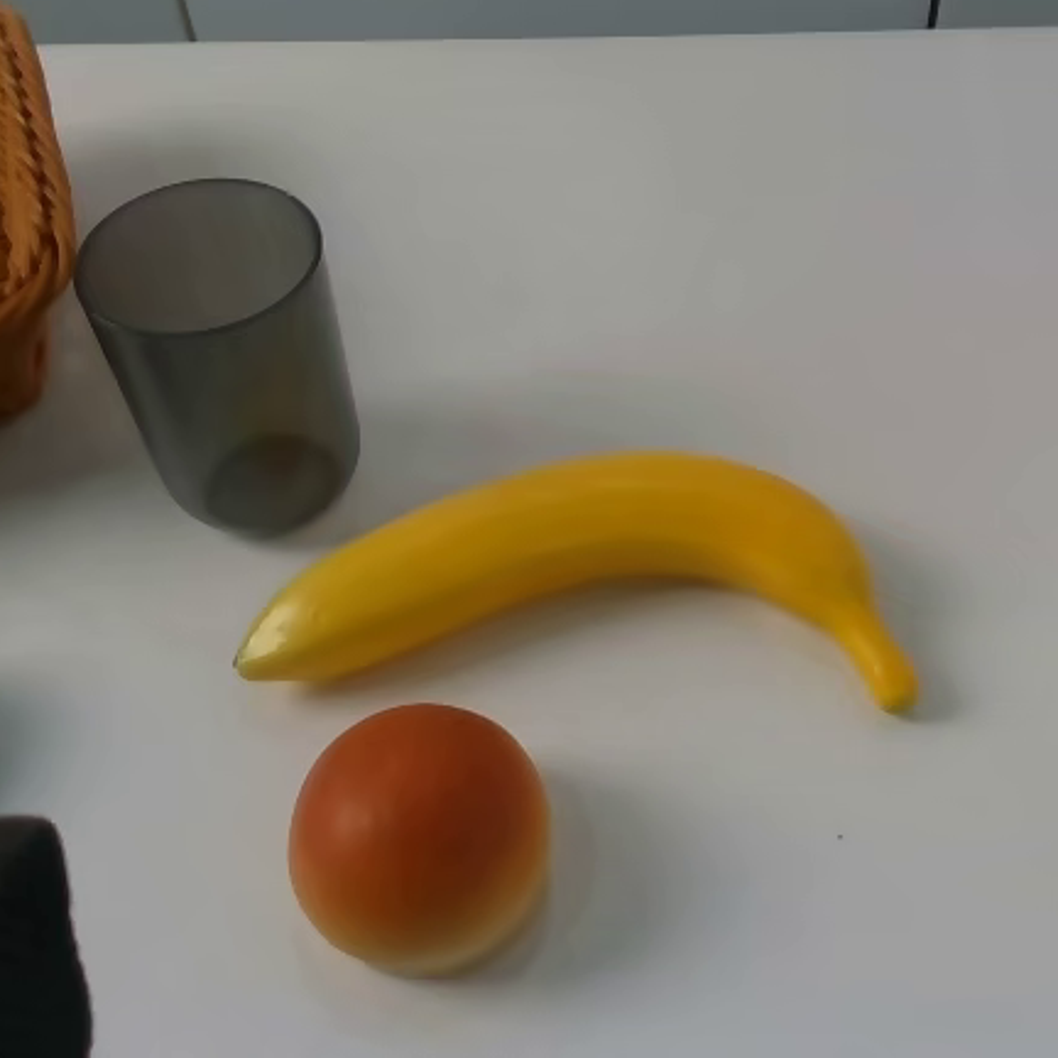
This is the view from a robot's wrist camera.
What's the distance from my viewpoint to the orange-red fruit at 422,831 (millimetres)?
355 millimetres.
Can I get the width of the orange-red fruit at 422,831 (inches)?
2.5 inches.
